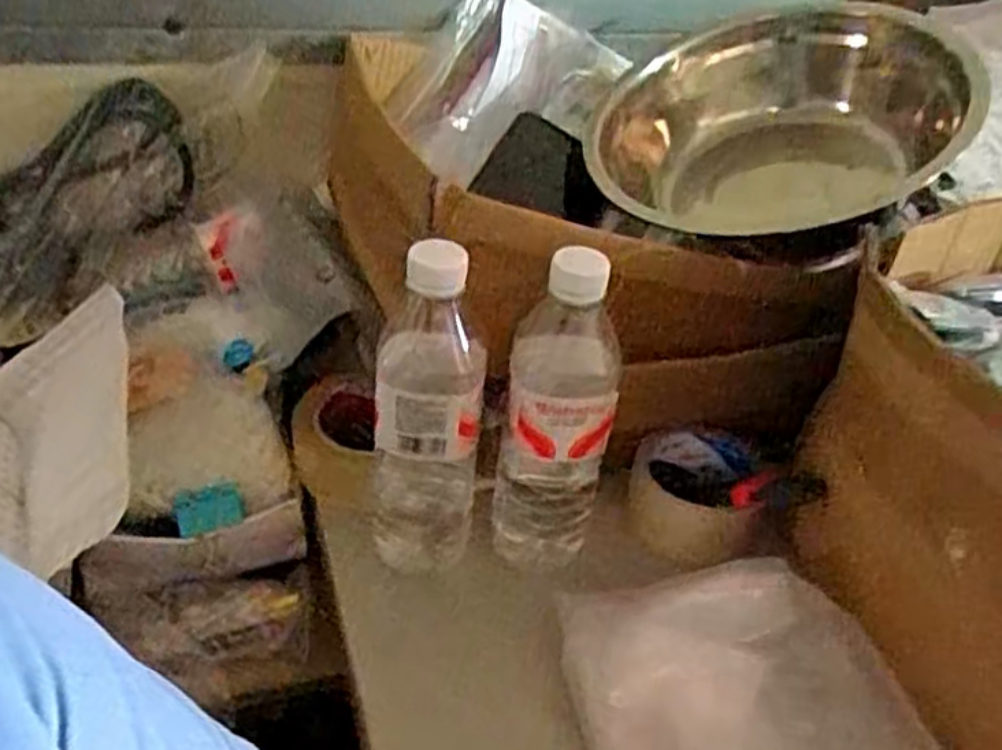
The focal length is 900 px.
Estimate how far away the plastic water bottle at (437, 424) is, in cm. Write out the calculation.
Edges: (435, 237), (424, 571)
True size ≈ 20.2 cm
Apparent size = √((435 − 424)² + (571 − 237)²) = 334 px
Distance = focal length × true size ÷ apparent size = 900 × 20.2 ÷ 334 = 54.4 cm
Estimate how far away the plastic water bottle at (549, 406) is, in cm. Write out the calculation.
Edges: (581, 245), (540, 567)
True size ≈ 20.0 cm
Apparent size = √((581 − 540)² + (567 − 245)²) = 325 px
Distance = focal length × true size ÷ apparent size = 900 × 20.0 ÷ 325 = 55.4 cm
